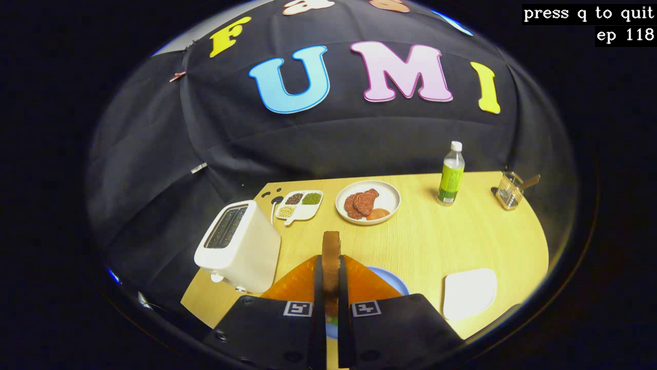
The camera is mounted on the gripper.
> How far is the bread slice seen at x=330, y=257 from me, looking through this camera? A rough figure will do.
12 cm
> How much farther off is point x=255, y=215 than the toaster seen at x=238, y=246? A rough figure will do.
9 cm
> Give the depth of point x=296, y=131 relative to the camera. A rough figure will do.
65 cm
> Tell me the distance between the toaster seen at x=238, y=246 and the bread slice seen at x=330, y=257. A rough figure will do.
23 cm
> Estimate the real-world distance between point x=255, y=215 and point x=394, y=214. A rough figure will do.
39 cm
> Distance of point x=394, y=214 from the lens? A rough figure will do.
48 cm
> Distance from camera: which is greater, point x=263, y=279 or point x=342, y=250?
point x=342, y=250
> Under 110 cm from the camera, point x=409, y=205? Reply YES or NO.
YES
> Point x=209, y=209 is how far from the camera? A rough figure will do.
78 cm
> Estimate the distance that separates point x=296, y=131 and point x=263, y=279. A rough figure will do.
61 cm
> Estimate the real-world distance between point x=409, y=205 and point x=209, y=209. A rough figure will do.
100 cm
